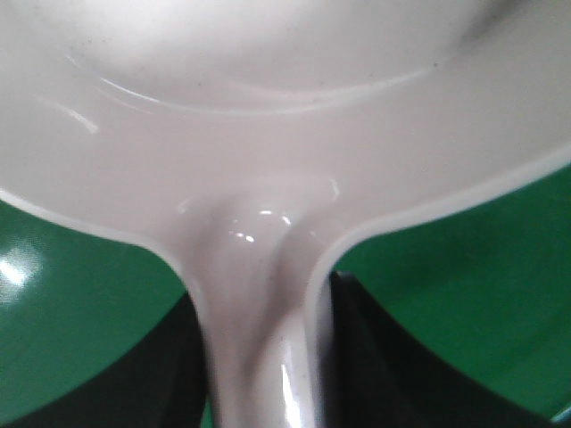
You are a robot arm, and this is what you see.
- Say whether pixel (247, 349) is located less than 20 cm from the camera that shot this.
- yes
- If you measured straight from pixel (222, 358) to pixel (246, 219) with a ruler, what would you get?
- 3.5 cm
- nearer the camera? pixel (241, 78) or pixel (524, 45)
- pixel (524, 45)
- Checking: how far is pixel (436, 192) from my camera right now?
- 12.2 cm
- Estimate depth: pixel (222, 358).
- 9.9 cm
- Distance, pixel (436, 192) to pixel (524, 45)?
- 4.2 cm
